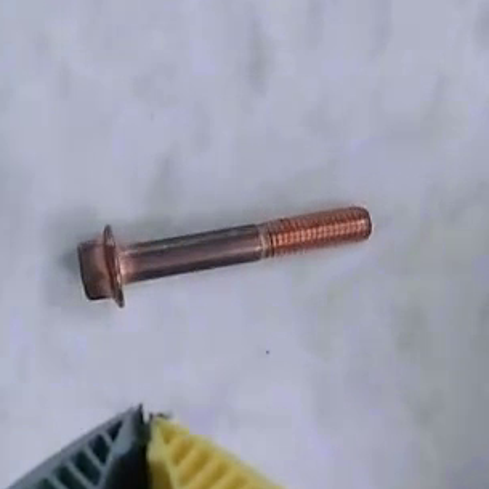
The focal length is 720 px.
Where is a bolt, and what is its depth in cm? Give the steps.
Location: (222, 246)
Edge pixels: (80, 269), (324, 248)
Size in the image = sqrt((324 - 80)**2 + (269 - 248)**2) = 245 px
True size ~ 6.2 cm
Depth = focal length * true size / size in the image = 720 * 6.2 / 245 = 18.2 cm
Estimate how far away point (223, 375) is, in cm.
19.8
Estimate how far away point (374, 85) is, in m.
0.185
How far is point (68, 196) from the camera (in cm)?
18.9
